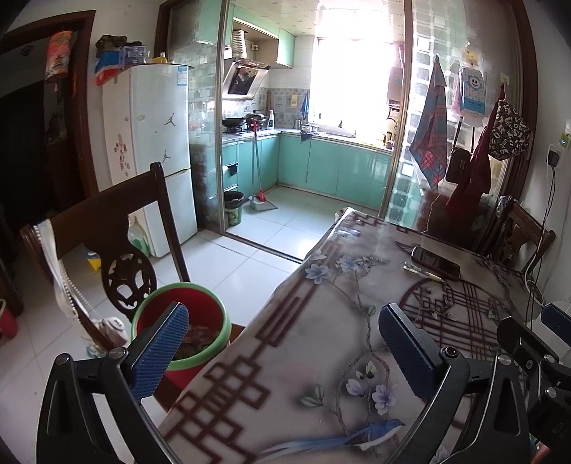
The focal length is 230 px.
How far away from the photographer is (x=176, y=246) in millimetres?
616

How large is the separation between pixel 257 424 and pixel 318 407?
0.089m

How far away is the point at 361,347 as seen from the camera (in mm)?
341

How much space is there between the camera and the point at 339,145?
2.541m

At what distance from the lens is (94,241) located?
1.283 feet

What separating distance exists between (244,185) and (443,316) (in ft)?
7.447

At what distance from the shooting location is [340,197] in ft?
9.277

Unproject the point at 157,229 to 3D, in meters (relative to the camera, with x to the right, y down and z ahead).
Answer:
(-0.977, -0.020, 1.544)

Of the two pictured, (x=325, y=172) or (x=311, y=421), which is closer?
(x=311, y=421)

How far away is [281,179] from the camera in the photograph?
3082mm

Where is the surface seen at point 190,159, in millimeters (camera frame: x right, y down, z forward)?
(-834, -639, 1809)

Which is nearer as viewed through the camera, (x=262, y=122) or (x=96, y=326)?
(x=96, y=326)

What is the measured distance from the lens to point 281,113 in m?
3.166

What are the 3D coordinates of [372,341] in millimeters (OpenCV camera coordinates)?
(156, 195, 349)

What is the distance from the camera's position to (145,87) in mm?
1026

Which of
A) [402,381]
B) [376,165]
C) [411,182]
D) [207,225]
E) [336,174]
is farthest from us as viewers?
[336,174]

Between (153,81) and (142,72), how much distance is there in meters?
0.114

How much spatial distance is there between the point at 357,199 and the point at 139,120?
97.22 inches

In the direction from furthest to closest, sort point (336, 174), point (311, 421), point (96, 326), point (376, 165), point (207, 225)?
point (336, 174)
point (376, 165)
point (207, 225)
point (96, 326)
point (311, 421)

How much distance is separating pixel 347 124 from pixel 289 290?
2956mm

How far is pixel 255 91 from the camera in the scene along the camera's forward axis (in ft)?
8.552

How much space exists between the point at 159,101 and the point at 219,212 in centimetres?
105.8

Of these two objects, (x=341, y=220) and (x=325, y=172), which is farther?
(x=325, y=172)
